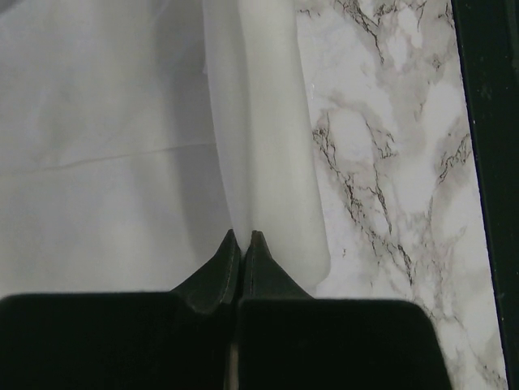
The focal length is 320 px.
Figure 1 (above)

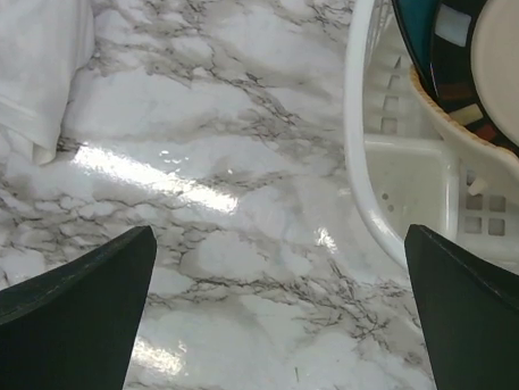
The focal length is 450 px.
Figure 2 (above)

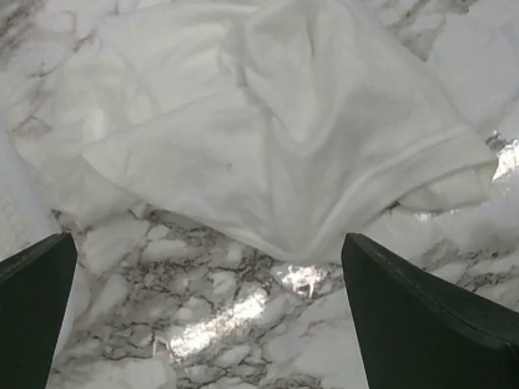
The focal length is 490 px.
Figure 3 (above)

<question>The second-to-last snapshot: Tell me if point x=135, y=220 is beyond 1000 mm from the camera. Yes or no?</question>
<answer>No</answer>
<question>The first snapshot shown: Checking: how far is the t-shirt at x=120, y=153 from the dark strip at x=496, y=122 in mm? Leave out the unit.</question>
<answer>257</answer>
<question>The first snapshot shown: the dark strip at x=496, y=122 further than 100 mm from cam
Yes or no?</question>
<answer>Yes</answer>
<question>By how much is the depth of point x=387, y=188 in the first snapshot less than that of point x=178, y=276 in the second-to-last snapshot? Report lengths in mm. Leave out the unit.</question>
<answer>213</answer>
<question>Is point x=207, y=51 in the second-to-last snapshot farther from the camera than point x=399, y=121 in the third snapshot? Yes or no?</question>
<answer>Yes</answer>
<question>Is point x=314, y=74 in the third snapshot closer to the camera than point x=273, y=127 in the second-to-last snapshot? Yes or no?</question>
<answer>Yes</answer>
